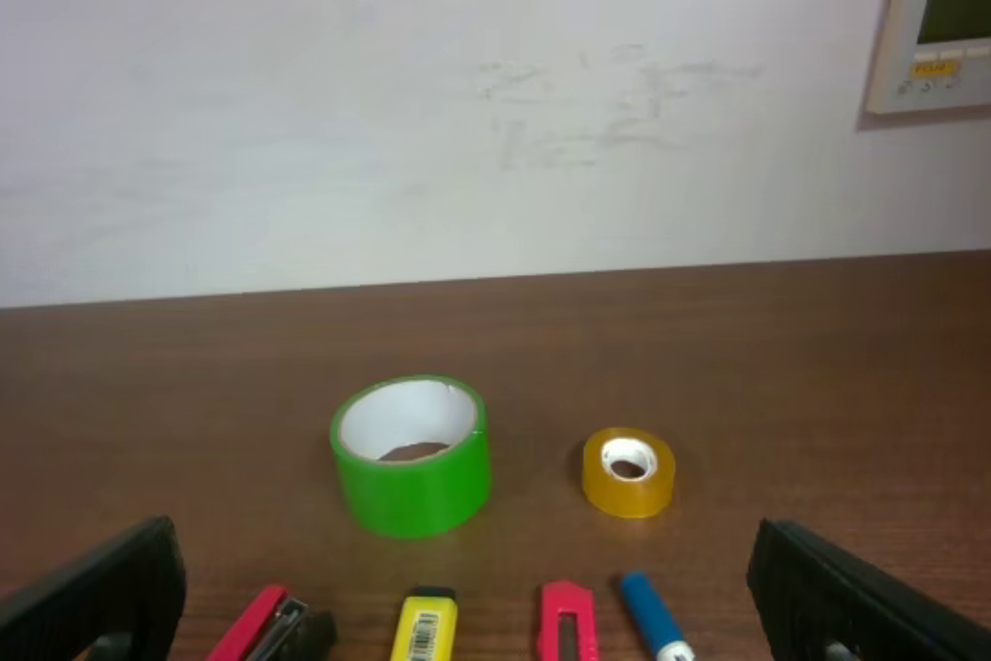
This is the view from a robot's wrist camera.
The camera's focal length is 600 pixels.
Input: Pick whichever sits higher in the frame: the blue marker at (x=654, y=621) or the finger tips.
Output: In the frame, the finger tips appear higher than the blue marker at (x=654, y=621).
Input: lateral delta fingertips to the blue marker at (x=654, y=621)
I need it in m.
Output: It's 0.08 m to the right.
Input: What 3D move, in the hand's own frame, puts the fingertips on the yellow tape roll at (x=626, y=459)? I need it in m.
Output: The hand-frame displacement from the fingertips to the yellow tape roll at (x=626, y=459) is 0.09 m to the right, 0.15 m down and 0.22 m forward.
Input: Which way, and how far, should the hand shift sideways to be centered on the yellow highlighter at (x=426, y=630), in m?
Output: It comes to 0.02 m to the left.
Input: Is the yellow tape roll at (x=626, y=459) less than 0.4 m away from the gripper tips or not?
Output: yes
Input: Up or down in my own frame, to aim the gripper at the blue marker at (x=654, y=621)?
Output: To aim directly at the blue marker at (x=654, y=621), the end effector must shift, in its own frame, down.
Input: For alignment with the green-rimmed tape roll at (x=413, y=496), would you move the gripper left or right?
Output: Should be left.
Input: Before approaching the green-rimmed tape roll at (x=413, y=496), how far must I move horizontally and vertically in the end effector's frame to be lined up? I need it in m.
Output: The alignment correction needed for the green-rimmed tape roll at (x=413, y=496) in the tool frame is 0.03 m to the left and 0.14 m down.
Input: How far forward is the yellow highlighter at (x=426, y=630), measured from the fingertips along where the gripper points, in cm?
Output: 11 cm more.
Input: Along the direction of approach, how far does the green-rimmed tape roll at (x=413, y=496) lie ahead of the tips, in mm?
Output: The green-rimmed tape roll at (x=413, y=496) is 177 mm ahead.
